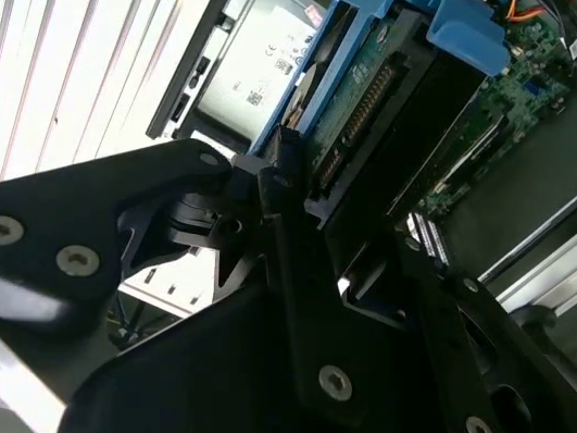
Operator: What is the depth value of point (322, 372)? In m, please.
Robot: That's 0.066 m.
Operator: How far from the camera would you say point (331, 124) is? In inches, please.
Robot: 5.2 in or so.
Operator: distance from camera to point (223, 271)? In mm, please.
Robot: Depth: 109 mm.
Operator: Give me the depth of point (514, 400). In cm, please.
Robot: Looks like 9.1 cm.
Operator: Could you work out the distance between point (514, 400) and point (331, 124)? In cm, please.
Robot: 8.5 cm
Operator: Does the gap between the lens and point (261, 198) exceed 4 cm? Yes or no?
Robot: Yes
